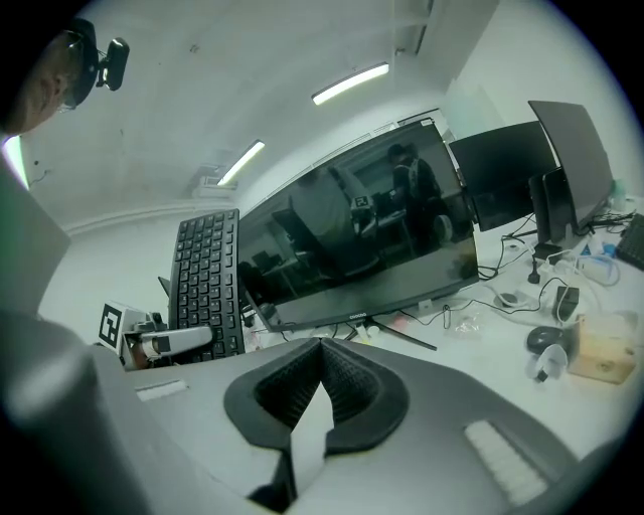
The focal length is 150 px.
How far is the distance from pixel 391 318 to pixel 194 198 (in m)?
4.12

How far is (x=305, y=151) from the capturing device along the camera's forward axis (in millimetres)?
2573

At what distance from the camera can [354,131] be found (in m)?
2.21

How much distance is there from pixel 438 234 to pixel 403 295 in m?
0.15

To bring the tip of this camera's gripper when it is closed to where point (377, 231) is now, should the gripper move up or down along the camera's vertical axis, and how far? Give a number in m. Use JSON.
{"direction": "up", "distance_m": 0.111}

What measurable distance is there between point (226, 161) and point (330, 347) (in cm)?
398.7

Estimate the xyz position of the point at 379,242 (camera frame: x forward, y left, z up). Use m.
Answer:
(0.300, -0.119, 0.037)

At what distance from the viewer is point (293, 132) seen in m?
2.47

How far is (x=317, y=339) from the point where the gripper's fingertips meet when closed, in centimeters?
0.7

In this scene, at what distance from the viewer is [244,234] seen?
0.39 m

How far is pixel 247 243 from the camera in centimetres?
39.9

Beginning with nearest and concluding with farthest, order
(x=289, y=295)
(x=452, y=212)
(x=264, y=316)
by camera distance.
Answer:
(x=452, y=212)
(x=289, y=295)
(x=264, y=316)

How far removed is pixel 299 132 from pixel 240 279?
3.27m

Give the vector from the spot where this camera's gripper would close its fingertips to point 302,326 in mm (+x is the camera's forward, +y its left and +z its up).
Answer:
(335, 52, -148)

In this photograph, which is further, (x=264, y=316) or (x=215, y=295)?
(x=264, y=316)

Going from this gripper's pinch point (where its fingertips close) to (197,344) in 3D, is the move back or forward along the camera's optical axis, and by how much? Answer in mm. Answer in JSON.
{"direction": "forward", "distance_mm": 38}

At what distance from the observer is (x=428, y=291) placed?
30.1 cm

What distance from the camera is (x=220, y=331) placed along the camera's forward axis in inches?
6.67

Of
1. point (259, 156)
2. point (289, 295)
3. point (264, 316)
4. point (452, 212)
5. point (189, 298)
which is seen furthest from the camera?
point (259, 156)

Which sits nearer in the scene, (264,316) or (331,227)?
(331,227)

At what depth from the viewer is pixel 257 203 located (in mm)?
3231

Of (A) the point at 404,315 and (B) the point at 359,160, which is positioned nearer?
(B) the point at 359,160

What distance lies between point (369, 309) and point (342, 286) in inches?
3.58

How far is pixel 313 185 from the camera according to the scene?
0.30m

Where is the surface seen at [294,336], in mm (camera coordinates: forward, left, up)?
(596, 115, -319)

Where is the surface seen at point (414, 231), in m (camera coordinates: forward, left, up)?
(0.273, -0.184, 0.058)

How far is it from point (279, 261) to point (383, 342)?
1.182 feet
